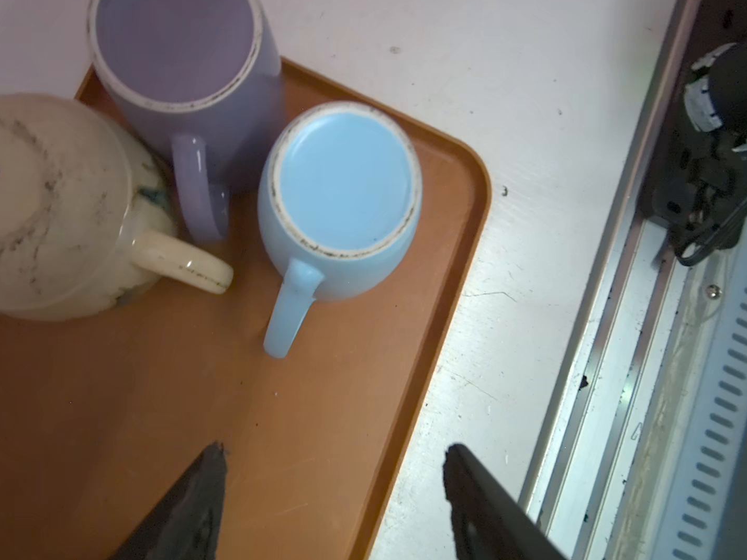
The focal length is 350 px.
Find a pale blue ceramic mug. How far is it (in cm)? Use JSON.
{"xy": [344, 176], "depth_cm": 13.2}
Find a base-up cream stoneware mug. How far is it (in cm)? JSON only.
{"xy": [9, 194], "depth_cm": 13.6}
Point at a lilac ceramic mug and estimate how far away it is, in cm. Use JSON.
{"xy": [177, 30], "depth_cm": 15.0}
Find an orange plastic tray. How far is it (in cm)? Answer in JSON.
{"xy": [75, 422], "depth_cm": 21.1}
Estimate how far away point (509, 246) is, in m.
0.243
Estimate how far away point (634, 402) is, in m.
0.238
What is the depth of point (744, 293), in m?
0.248
